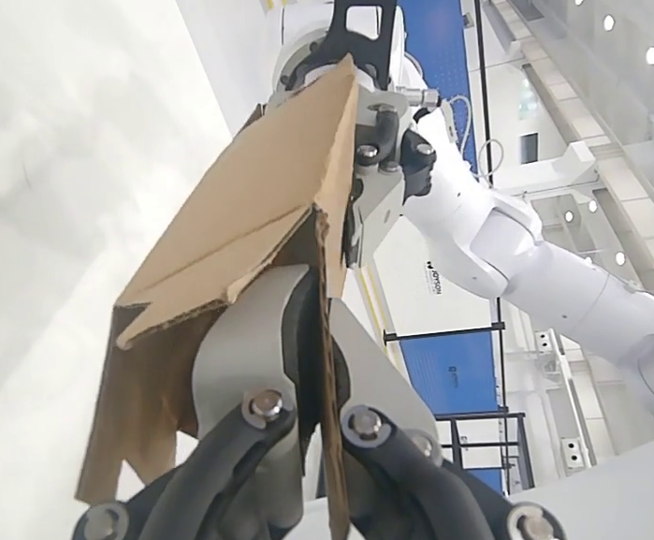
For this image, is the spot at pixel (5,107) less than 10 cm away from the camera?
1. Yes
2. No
2
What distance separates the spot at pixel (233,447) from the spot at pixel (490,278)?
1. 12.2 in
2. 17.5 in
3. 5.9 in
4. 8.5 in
2
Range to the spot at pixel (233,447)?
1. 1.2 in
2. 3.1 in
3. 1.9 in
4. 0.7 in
2
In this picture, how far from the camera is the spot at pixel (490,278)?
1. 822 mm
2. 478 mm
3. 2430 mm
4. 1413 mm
2
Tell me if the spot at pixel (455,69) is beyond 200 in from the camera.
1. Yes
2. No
2
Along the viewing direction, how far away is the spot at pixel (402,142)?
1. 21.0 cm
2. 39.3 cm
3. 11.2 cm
1
